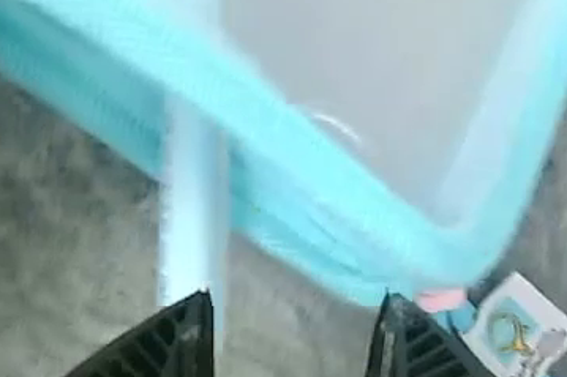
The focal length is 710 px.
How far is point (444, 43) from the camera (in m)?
0.216
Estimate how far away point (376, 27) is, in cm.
20.6
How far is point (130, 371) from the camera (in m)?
0.107
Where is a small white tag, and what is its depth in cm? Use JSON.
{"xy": [518, 335], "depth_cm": 22.6}
